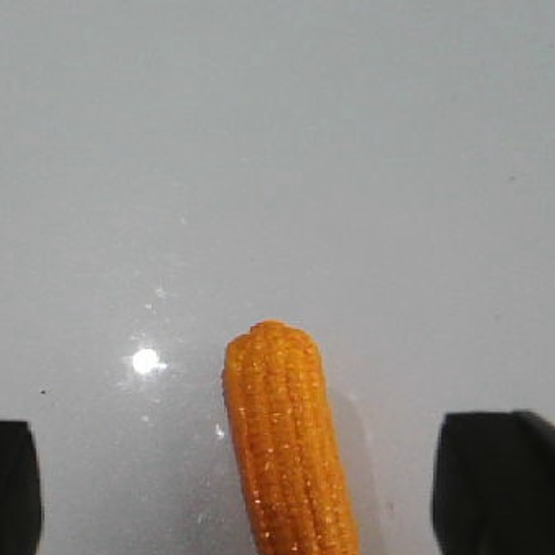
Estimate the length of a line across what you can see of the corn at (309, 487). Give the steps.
True size ≈ 4.2 cm
Opposite edges: (246, 501), (347, 479)
Size in the image = sqrt((347 - 246)^2 + (501 - 479)^2) = 103 px
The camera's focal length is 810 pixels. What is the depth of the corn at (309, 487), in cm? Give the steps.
Distance = focal length * true size / size in the image = 810 * 4.2 / 103 = 33.0 cm
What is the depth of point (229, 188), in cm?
47.1
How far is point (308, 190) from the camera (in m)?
0.458
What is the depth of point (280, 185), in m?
0.464
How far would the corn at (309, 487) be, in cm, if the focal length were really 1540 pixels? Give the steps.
Distance = focal length * true size / size in the image = 1540 * 4.2 / 103 = 62.8 cm
